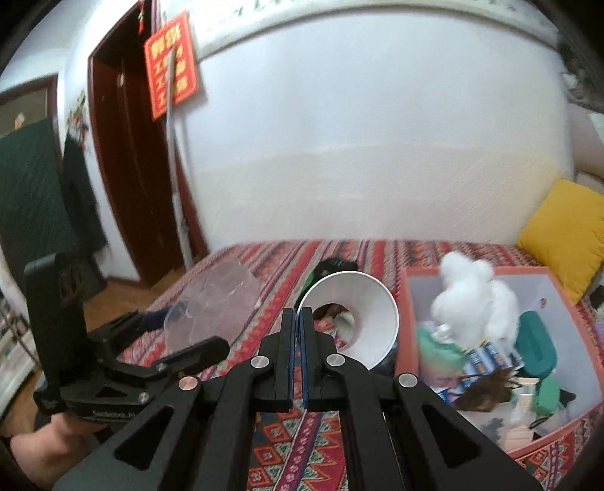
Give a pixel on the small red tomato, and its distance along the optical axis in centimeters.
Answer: No small red tomato in this image
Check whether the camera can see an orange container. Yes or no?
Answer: Yes
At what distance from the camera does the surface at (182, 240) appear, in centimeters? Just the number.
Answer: 100.2
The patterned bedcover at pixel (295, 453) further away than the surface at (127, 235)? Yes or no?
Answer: No
